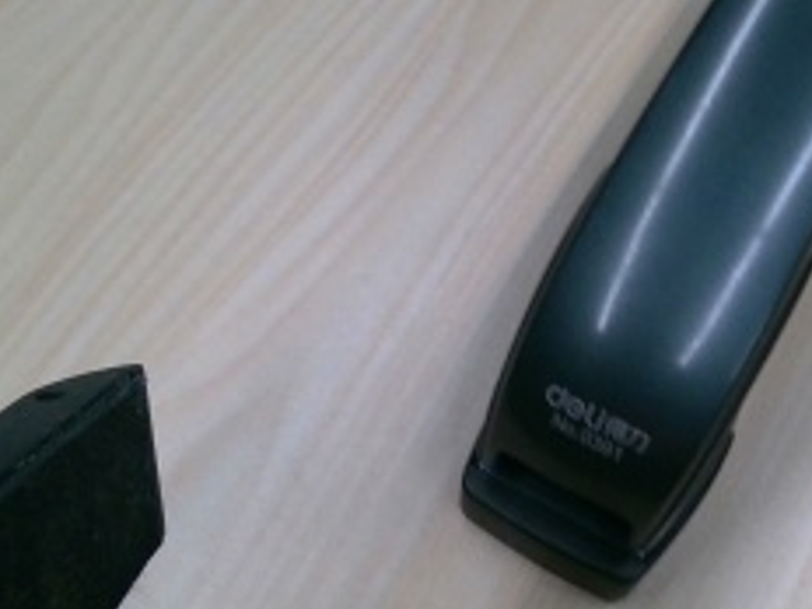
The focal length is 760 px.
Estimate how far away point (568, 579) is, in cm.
17.5
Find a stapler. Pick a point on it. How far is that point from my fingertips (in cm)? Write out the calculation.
Where the fingertips would meet: pixel (543, 405), depth ≈ 11.2 cm
Stapler: pixel (673, 278), depth ≈ 13.7 cm
Ahead = object depth - fingertip depth = 13.7 - 11.2 = 2.5 cm
Right of the fingertips ≈ 2.6 cm
Down from the fingertips ≈ -2.3 cm
Distance = sqrt(ahead^2 + right^2 + down^2) = sqrt(2.5^2 + 2.6^2 + (-2.3)^2) = 4.3 cm
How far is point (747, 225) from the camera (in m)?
0.14
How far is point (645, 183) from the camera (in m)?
0.14
